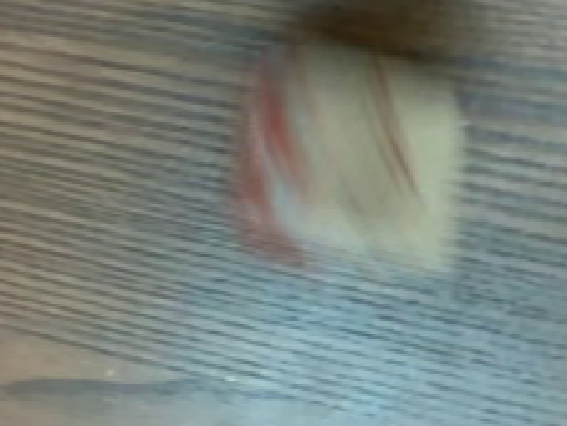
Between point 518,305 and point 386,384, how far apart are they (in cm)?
3.7

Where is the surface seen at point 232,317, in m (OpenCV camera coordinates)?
(-0.013, 0.025, 0.198)

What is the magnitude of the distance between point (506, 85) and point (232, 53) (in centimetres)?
5.8

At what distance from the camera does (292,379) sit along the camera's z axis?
201mm

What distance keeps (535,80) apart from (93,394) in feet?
0.450

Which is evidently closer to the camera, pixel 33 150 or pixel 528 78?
pixel 528 78

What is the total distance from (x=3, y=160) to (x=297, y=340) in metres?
0.084

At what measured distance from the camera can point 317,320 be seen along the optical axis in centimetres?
19.4

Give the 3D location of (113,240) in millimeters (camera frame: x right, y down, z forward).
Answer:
(-42, 7, 197)

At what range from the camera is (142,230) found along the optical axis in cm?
19.5

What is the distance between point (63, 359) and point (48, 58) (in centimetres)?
8.1

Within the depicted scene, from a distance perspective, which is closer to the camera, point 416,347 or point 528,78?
point 528,78

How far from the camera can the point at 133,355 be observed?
0.209 meters

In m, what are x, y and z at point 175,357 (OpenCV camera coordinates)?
(-0.028, 0.036, 0.206)

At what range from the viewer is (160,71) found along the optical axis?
0.586 feet

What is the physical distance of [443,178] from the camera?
17.4 cm

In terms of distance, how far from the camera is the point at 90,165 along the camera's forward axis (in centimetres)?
19.1

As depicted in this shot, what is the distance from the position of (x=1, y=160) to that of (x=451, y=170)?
108mm

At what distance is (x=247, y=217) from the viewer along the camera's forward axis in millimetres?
188

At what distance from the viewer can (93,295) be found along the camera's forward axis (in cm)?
20.4
